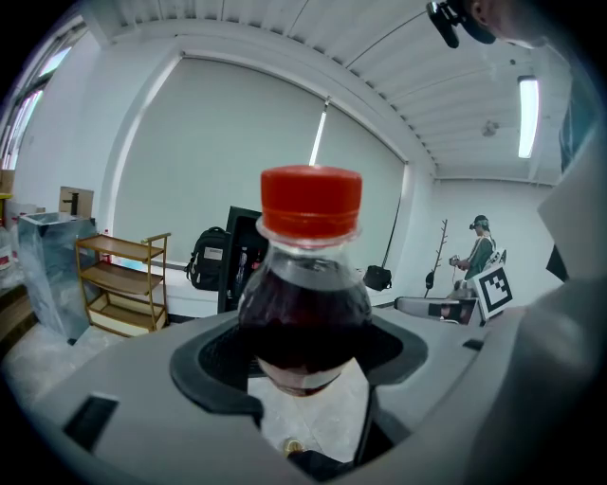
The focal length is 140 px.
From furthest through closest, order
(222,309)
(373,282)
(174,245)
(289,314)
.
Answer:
(373,282), (174,245), (222,309), (289,314)

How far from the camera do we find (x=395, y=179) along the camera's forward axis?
6.769ft

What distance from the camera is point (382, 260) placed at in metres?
2.291

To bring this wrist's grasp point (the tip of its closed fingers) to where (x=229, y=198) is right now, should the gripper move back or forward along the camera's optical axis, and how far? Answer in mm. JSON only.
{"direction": "forward", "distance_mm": 1037}

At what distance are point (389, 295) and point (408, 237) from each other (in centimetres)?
104.2

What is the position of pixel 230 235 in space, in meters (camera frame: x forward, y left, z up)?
(0.552, 0.297, 0.024)

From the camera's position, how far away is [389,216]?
2144 millimetres

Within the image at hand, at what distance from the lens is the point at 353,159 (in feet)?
5.339

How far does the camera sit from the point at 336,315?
6.6 cm

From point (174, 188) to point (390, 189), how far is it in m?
2.752

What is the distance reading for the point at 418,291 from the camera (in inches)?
105.68

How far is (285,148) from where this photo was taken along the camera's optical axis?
1.265 meters

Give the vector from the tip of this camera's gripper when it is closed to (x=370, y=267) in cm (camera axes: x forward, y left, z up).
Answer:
(197.1, -103.3, -35.8)

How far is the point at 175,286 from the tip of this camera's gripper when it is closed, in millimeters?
1311

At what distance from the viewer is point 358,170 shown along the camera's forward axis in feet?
5.568

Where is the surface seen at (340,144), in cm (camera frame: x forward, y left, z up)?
(151.5, -45.8, 117.8)

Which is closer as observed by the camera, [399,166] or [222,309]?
[222,309]

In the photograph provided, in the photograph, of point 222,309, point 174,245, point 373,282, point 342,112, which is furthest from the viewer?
point 373,282

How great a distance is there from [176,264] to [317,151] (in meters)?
1.806

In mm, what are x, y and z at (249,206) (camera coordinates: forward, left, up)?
(1248, 488, 324)

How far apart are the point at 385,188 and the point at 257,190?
189.6cm

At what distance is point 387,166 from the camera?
6.317ft

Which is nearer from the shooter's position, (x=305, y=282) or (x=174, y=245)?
(x=305, y=282)

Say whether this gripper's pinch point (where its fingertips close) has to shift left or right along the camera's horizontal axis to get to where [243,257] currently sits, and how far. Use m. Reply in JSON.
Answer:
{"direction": "left", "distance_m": 0.371}

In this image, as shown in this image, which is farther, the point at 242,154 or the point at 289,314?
the point at 242,154

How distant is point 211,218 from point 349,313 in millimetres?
1357

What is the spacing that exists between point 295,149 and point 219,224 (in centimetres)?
103.8
